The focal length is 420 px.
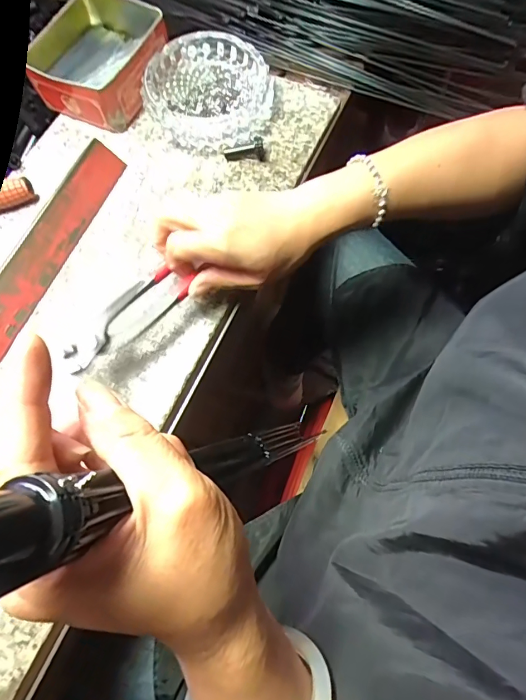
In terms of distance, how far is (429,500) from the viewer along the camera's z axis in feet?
0.80

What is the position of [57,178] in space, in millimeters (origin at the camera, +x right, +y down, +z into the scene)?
(-201, -167, 413)

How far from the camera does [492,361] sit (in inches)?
9.95

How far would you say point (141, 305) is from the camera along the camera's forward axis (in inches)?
14.13

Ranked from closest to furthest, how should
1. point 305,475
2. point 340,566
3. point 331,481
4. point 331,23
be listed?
point 340,566, point 331,481, point 331,23, point 305,475

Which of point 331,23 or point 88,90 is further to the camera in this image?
point 331,23

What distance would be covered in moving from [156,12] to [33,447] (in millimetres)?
456

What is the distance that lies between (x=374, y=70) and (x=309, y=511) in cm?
43.7

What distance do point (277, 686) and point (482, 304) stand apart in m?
0.25

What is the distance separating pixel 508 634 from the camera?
0.17m

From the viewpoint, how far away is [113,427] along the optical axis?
5.83 inches

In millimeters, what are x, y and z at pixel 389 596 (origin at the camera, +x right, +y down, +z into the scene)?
(67, 131, 223)

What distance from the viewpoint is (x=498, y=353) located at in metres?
0.25

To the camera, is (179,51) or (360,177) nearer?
(360,177)

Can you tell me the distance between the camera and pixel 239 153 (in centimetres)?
40.4

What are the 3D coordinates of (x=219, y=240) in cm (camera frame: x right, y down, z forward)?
(-3.1, -7.8, 30.0)

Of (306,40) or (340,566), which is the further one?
(306,40)

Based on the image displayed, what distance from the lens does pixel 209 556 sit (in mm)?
138

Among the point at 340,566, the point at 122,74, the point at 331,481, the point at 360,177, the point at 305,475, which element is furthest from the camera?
the point at 305,475

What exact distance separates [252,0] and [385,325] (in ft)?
1.28

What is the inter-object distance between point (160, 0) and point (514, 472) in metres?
0.56

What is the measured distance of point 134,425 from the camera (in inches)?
5.90
